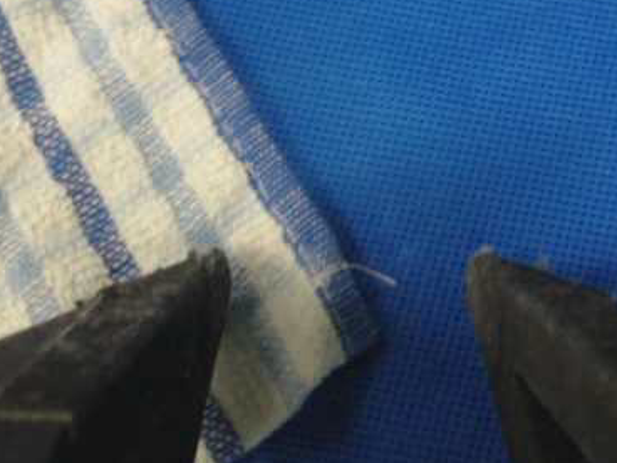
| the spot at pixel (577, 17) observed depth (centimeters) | 18.8 |
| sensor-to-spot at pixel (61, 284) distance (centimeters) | 17.7 |
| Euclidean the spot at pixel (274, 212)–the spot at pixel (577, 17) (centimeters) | 6.3 |
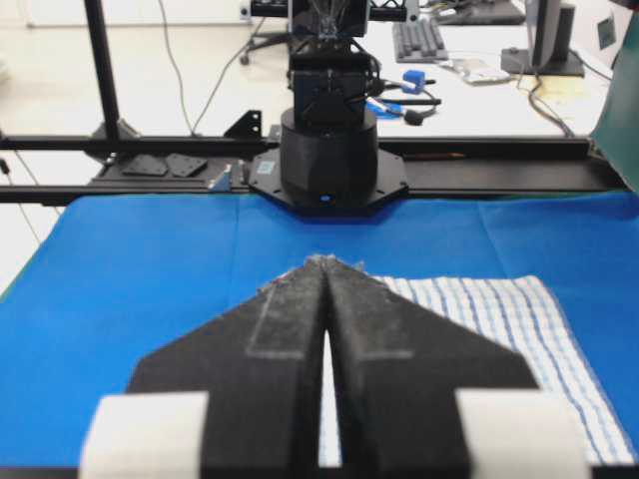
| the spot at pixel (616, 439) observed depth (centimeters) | 41.2 |
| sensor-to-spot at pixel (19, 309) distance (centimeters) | 53.7 |
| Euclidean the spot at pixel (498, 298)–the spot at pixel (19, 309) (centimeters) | 39.6 |
